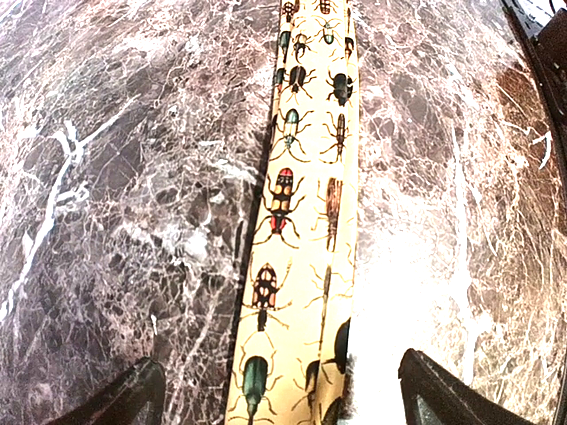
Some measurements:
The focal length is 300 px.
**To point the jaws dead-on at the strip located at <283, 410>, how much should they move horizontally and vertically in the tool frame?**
Right 0.001 metres / down 0.026 metres.

